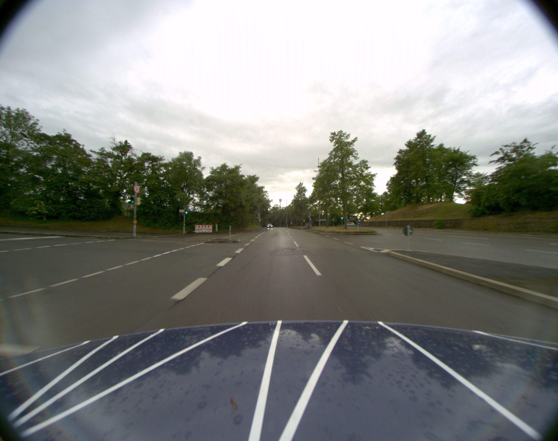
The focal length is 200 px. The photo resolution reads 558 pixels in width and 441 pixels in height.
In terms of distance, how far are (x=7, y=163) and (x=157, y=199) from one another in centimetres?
1605

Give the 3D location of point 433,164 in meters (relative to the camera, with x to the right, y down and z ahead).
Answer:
(27.69, -10.47, 35.37)

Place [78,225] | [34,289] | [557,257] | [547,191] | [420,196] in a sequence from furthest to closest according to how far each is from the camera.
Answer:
1. [420,196]
2. [78,225]
3. [547,191]
4. [557,257]
5. [34,289]

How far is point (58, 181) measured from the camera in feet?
66.7

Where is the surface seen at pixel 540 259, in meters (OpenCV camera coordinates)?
(9.12, 1.29, 6.85)

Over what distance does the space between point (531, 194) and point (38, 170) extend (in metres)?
47.9

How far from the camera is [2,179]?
1998 cm

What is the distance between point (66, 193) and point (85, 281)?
24651 mm

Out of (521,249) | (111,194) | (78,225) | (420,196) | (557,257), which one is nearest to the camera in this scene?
(557,257)

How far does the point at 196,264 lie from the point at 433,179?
4209 centimetres

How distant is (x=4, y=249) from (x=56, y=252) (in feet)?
7.97

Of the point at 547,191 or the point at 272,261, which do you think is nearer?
the point at 272,261

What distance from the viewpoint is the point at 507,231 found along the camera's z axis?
16.5 m

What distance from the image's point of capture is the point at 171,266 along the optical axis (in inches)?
278

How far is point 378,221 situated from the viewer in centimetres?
4003

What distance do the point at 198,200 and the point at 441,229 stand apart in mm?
30069

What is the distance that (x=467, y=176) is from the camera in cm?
3541

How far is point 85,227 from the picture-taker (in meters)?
21.4

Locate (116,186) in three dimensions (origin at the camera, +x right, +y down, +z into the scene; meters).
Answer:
(-18.49, -4.13, 22.14)

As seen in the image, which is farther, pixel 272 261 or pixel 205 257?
pixel 205 257

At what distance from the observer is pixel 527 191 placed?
17017 millimetres

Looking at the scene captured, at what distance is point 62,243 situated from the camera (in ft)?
35.0

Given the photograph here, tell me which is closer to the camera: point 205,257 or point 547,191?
point 205,257
